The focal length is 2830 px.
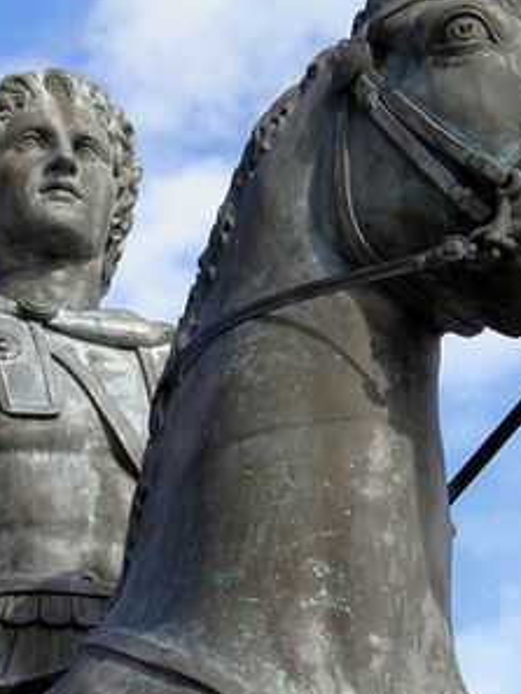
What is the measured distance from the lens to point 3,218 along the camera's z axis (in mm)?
8236

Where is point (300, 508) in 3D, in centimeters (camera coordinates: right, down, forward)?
(9, 35, 618)

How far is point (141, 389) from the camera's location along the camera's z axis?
26.0 feet

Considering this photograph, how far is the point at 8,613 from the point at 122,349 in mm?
1077

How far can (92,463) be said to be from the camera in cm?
760

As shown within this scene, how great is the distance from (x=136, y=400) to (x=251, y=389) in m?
1.52

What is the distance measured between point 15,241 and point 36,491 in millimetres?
1012

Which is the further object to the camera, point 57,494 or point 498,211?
point 57,494

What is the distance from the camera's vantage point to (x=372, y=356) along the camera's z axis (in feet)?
21.1

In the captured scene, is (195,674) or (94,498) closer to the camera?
(195,674)

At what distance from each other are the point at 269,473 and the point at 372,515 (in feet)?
0.80

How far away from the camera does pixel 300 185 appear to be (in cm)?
667

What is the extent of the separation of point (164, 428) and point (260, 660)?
83 centimetres

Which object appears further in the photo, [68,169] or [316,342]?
[68,169]

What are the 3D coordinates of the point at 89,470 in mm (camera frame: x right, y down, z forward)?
(-458, 332, 7578)

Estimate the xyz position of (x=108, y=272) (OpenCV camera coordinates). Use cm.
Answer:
(-46, -23, 851)

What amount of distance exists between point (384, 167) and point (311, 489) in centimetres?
81

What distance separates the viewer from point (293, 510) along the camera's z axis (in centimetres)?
618

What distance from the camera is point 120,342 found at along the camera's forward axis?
8.02 meters

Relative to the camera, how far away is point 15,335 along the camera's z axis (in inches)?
308

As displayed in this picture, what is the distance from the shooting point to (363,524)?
6201 mm
